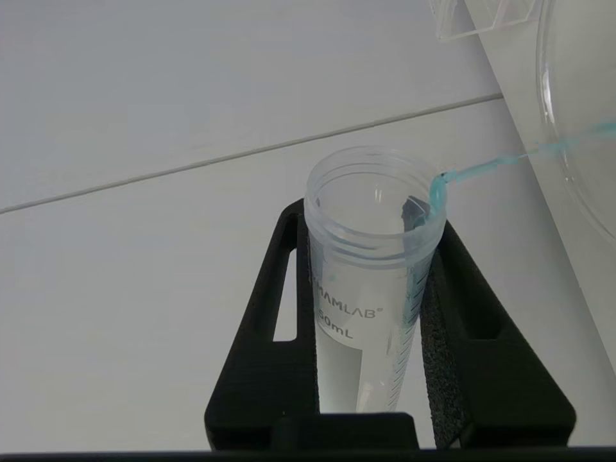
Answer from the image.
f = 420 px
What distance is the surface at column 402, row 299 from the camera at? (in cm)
10.4 cm
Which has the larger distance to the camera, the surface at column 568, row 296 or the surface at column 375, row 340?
the surface at column 568, row 296
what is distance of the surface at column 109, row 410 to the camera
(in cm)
36.8 cm
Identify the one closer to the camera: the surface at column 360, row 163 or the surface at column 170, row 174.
the surface at column 360, row 163
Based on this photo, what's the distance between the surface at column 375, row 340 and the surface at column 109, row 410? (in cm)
34.4 cm
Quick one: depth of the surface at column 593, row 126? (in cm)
11.4 cm
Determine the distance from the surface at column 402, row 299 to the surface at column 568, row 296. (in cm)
29.3 cm
